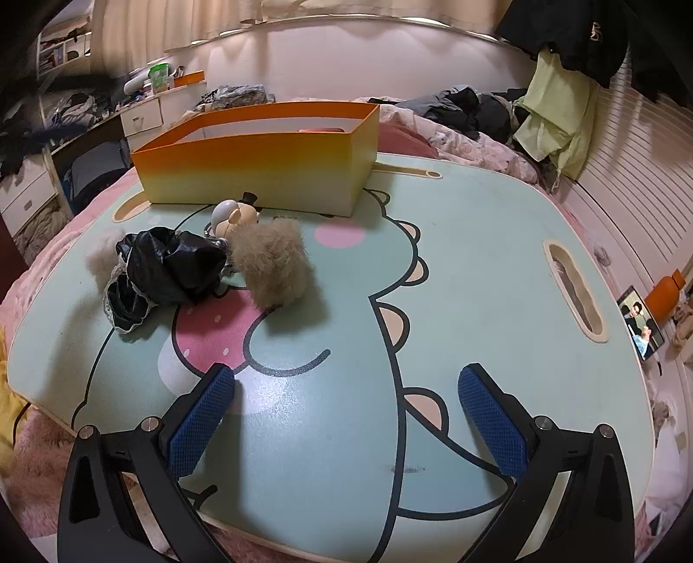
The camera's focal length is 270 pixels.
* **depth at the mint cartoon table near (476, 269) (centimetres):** 15.4
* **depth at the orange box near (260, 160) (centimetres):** 17.1
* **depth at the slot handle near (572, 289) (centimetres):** 14.6
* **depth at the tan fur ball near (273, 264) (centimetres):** 11.8
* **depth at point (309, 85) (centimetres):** 107.7
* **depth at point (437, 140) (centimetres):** 50.9
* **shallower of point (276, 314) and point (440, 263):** point (276, 314)
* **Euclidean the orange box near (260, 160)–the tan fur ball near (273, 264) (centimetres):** 10.4
